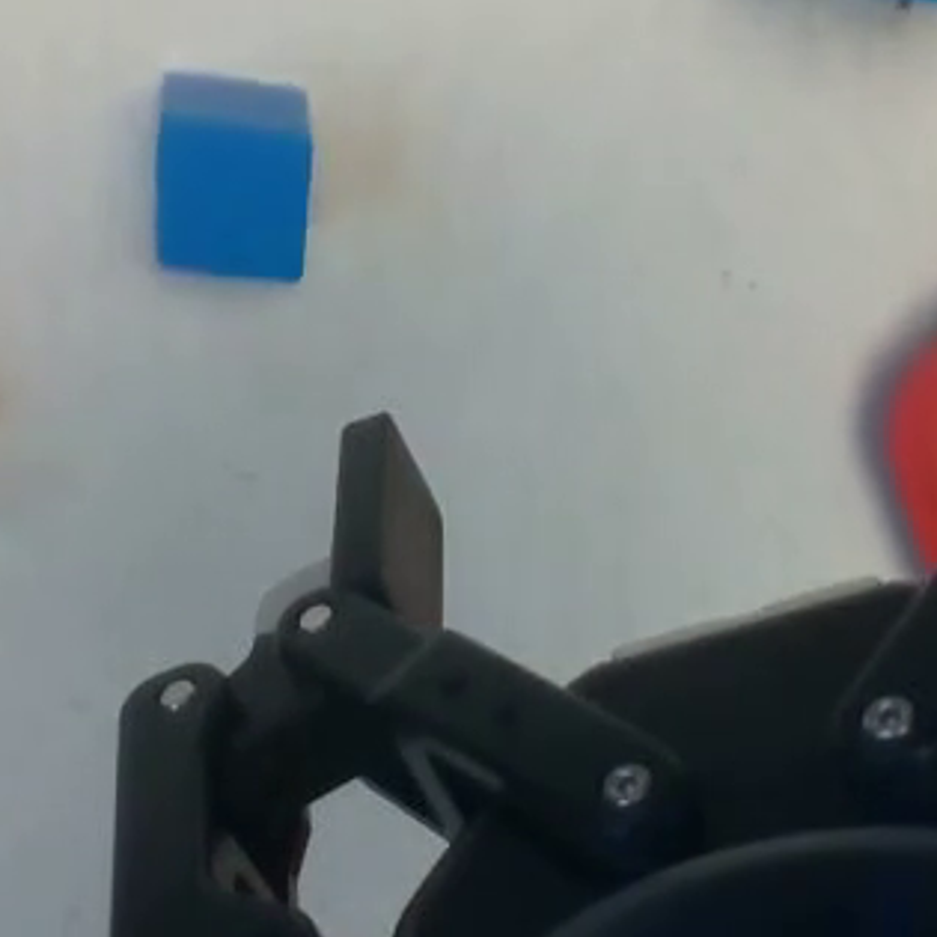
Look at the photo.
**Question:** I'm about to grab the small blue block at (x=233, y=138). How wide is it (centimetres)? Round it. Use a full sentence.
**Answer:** The small blue block at (x=233, y=138) is approximately 3 centimetres in width.

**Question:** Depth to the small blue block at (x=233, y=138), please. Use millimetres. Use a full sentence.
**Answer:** The small blue block at (x=233, y=138) appears at a camera distance of 332 millimetres.

